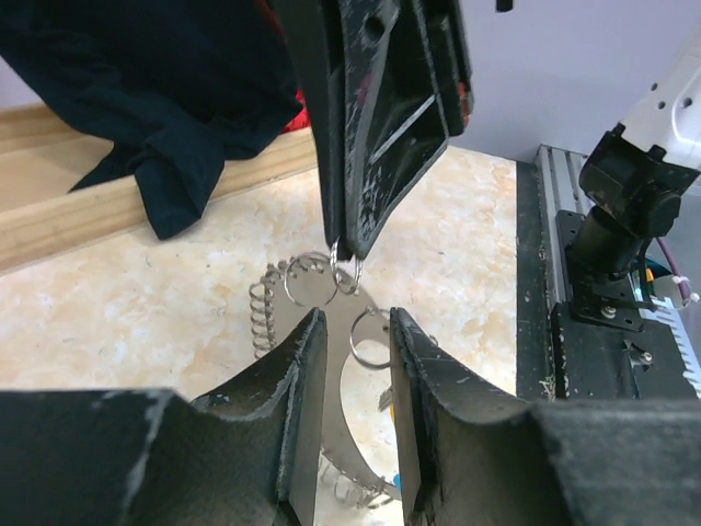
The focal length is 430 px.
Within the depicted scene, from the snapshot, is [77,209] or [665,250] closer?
[77,209]

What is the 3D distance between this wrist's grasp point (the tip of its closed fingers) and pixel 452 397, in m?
0.077

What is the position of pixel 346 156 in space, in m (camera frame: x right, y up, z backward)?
(-0.003, 0.039, -0.154)

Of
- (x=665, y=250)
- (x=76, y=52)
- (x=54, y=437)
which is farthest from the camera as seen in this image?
(x=665, y=250)

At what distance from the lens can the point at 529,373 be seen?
0.389 m

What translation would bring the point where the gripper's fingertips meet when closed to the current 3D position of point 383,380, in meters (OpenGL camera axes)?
(0.022, -0.076, -0.200)

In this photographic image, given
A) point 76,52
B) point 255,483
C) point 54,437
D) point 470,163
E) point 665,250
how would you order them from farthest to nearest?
point 470,163 > point 665,250 > point 76,52 > point 255,483 > point 54,437

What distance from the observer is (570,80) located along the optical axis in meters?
0.659

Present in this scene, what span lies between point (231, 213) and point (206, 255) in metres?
0.076

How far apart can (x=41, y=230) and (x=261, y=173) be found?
0.236 meters

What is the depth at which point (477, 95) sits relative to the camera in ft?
2.317

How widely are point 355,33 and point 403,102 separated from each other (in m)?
0.041

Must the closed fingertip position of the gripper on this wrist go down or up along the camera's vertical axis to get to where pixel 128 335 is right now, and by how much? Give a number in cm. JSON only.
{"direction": "down", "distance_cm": 4.0}

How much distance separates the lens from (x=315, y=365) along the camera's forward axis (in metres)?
0.108

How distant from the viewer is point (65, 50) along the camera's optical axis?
419 millimetres

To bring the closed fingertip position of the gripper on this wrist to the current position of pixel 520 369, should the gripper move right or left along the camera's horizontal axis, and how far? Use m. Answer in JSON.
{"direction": "right", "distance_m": 0.150}

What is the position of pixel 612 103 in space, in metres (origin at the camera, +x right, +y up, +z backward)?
(0.402, 0.251, -0.663)

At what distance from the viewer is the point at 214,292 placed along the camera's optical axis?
39.8cm

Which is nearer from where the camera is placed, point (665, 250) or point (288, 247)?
point (288, 247)

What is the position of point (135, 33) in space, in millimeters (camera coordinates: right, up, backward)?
(-220, 229, -422)

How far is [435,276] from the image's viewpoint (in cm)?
45.1

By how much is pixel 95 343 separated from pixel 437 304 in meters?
0.302

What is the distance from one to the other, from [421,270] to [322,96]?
31.7 cm

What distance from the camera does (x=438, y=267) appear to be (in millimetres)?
463

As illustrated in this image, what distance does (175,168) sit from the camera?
1.385 feet
